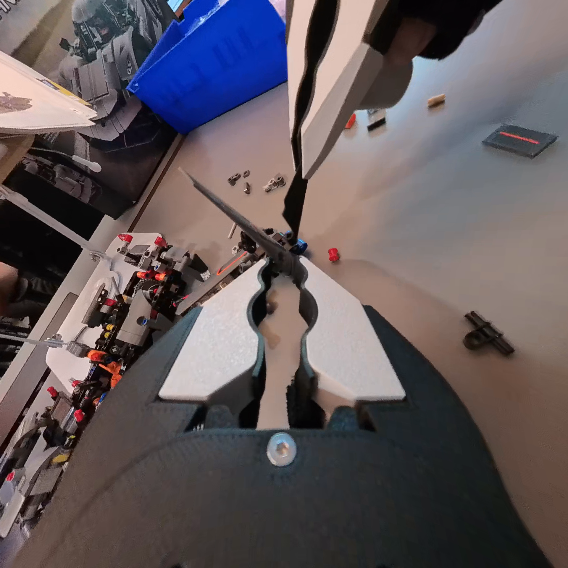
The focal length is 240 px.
The actual distance between the spot at (179,532) and the spot at (7,169) is close to 37.8 cm.
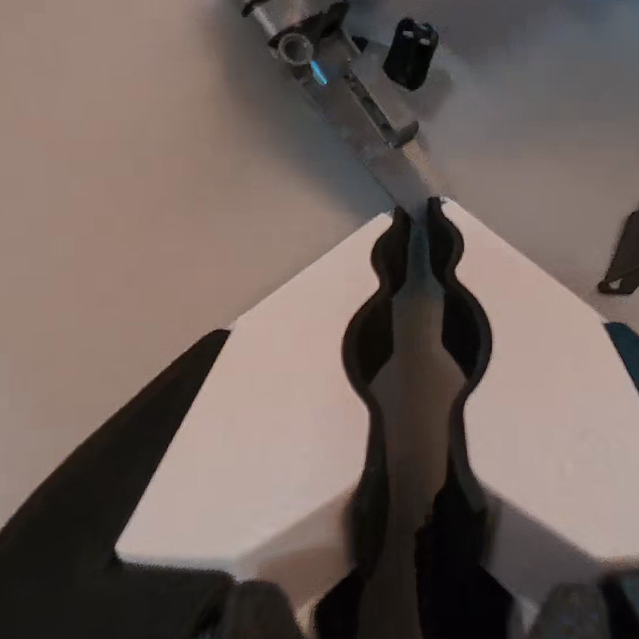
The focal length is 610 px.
The actual distance between the spot at (189,201) and the spot at (185,288) is close to 2.1 cm.
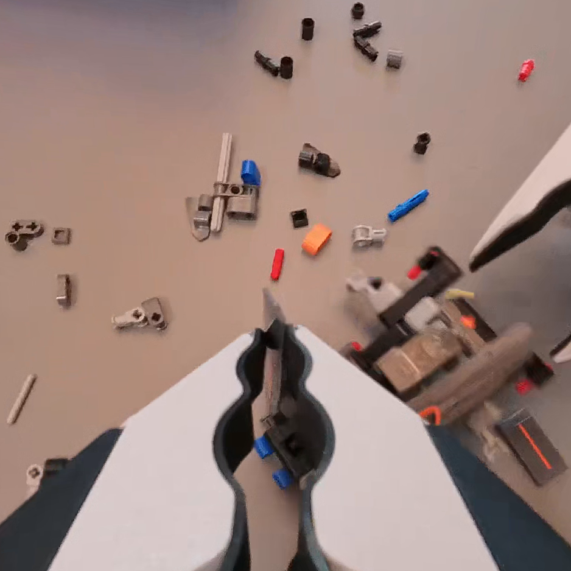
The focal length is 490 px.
The actual distance between the spot at (534,73) and the spot at (151,453) is close to 30.9 cm.
